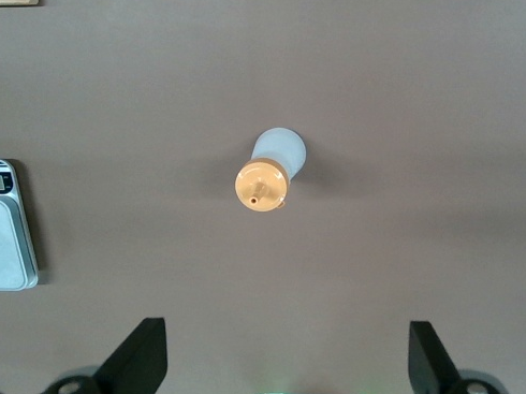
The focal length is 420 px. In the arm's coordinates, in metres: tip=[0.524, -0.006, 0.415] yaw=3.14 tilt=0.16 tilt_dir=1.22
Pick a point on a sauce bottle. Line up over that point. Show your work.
Sauce bottle: pixel (267, 172)
Going straight down, the gripper lands at: (323, 142)
Offset right in the image ≈ -0.051 m
Offset up in the image ≈ 0.000 m
Image right, in the arm's axes = (cos(yaw), sin(yaw)) = (cos(3.14), sin(3.14)) = (-1.000, 0.002)
Image up, in the arm's axes = (-sin(yaw), cos(yaw)) = (-0.002, -1.000)
Move = offset right * image right + offset up * image up = -0.051 * (-1.000, 0.002) + 0.000 * (-0.002, -1.000) = (0.051, 0.000) m
Goal = tip + move = (0.524, -0.006) + (0.051, 0.000) = (0.575, -0.006) m
Length of the move = sqrt(0.051^2 + 0.000^2) = 0.051 m
Lined up already (within 0.02 m)? 0.051 >= 0.02, so no
